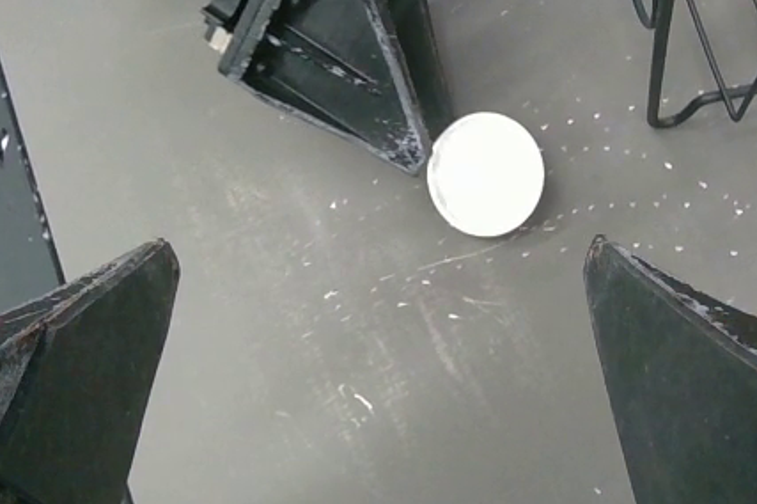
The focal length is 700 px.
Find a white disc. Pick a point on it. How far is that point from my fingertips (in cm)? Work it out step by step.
Where the fingertips would meet: at (379, 263), depth ≈ 14.9 cm
White disc: at (486, 164), depth ≈ 29.7 cm
Ahead = object depth − fingertip depth = 29.7 − 14.9 = 14.8 cm
Right of the fingertips ≈ 4.2 cm
Down from the fingertips ≈ -2.2 cm
Straight-line distance = √(ahead² + right² + down²) = √(14.8² + 4.2² + (-2.2)²) = 15.5 cm
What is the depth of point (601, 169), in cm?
30.3
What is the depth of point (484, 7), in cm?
34.4
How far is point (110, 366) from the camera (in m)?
0.117
